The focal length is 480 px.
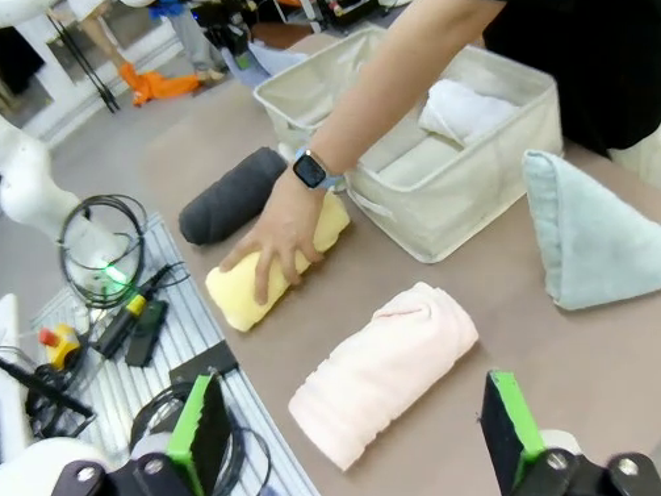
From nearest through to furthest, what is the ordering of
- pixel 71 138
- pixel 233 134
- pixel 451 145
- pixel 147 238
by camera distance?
pixel 451 145
pixel 233 134
pixel 147 238
pixel 71 138

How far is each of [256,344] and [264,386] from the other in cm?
6.8

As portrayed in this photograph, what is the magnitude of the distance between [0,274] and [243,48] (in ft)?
10.559

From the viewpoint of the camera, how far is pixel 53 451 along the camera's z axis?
13.63 inches

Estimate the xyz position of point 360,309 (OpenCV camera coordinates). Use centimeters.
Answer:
(3.9, 8.1, 62.4)

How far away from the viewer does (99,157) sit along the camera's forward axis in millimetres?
3311

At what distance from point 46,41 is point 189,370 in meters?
4.006

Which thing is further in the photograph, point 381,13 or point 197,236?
point 381,13

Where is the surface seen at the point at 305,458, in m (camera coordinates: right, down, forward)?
(-0.032, 0.245, 0.521)

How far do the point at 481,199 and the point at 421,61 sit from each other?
0.640 ft

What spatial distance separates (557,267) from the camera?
47.0cm

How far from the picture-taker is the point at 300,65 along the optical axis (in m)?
0.845

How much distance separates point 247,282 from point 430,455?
1.063 feet

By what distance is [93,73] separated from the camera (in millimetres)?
3752

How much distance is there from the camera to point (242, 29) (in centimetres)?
84.1

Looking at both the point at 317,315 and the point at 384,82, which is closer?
the point at 384,82

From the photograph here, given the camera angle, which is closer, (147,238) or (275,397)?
(275,397)

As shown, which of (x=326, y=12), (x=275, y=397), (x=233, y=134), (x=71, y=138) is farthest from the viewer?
(x=71, y=138)

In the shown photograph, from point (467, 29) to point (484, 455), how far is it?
1.515 feet

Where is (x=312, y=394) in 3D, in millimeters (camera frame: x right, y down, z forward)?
(-21, 157, 498)

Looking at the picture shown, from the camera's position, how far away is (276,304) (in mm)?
680

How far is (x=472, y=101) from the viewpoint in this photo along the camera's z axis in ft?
2.222

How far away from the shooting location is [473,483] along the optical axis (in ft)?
1.439
